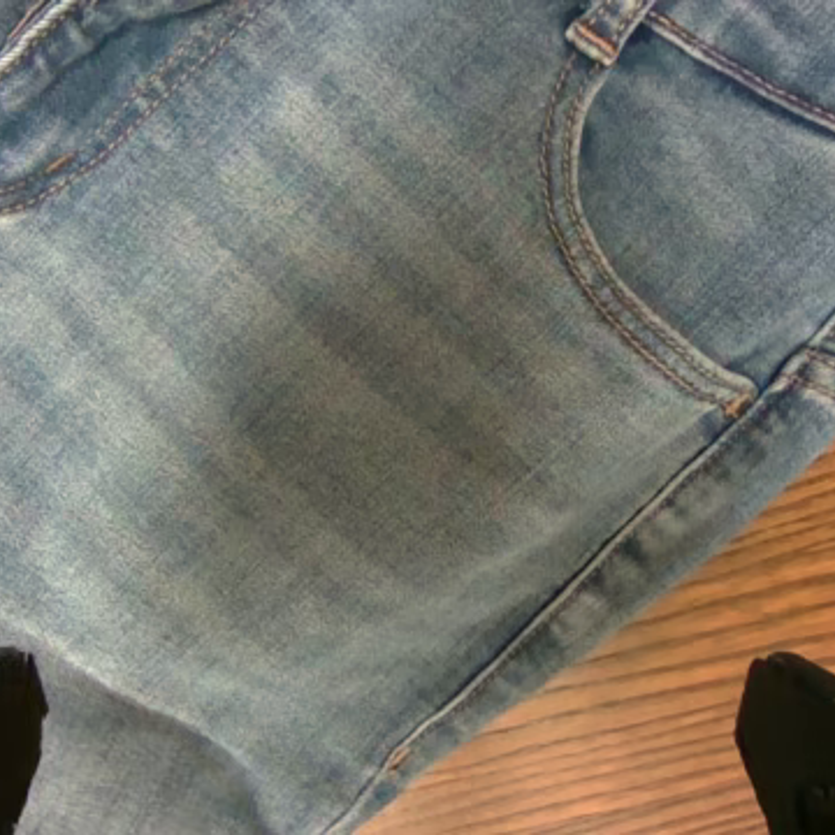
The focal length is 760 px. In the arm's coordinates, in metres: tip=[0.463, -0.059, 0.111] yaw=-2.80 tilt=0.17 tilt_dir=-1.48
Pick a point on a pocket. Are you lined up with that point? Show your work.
Pocket: pixel (745, 209)
Spot straight below the gripper: (374, 435)
Error right in the image ≈ 0.095 m
Error up in the image ≈ 0.059 m
Image right, in the arm's axes = (cos(yaw), sin(yaw)) = (cos(-2.80), sin(-2.80)) = (-0.942, -0.335)
Image up, in the arm's axes = (-sin(yaw), cos(yaw)) = (0.335, -0.942)
Move = error right * image right + error up * image up = 0.095 * (-0.942, -0.335) + 0.059 * (0.335, -0.942) = (-0.070, -0.087) m
Goal = tip + move = (0.463, -0.059) + (-0.070, -0.087) = (0.393, -0.146) m
Length of the move = sqrt((-0.070)^2 + (-0.087)^2) = 0.112 m
Lined up (within 0.02 m)? 0.112 >= 0.02, so no
